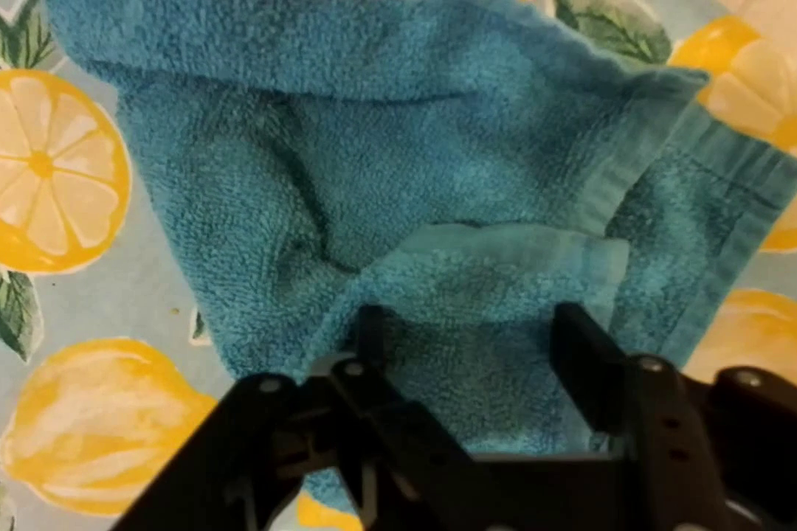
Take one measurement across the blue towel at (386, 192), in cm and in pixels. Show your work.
True span: about 20.7 cm
Endpoints: (117, 108), (724, 298)
Apparent span = sqrt((724 - 117)^2 + (298 - 108)^2) = 636 px
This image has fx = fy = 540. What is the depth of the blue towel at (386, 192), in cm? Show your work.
Distance from the camera = focal length * true span / apparent span = 540 * 20.7 / 636 = 17.6 cm
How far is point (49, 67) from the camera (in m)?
0.204
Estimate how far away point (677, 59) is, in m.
0.173
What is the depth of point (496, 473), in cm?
9.1
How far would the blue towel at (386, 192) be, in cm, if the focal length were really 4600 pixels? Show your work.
Distance from the camera = focal length * true span / apparent span = 4600 * 20.7 / 636 = 149.7 cm
